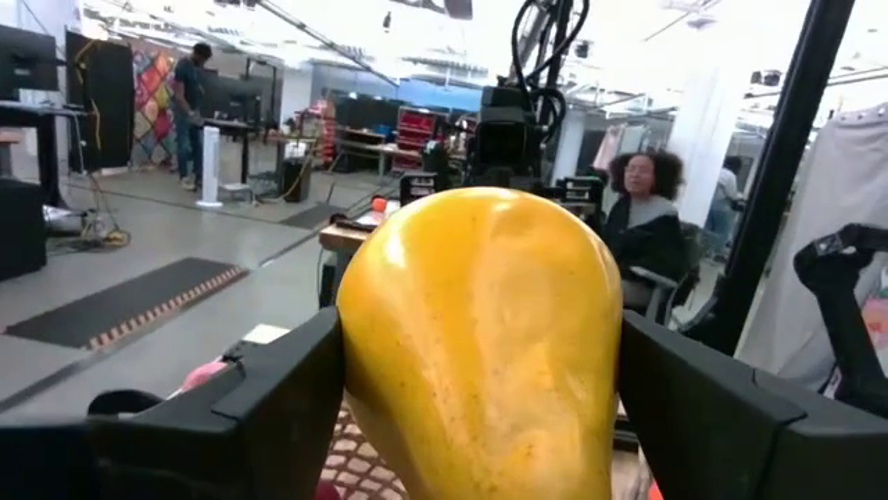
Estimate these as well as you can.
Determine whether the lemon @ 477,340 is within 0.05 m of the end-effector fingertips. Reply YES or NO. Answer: YES
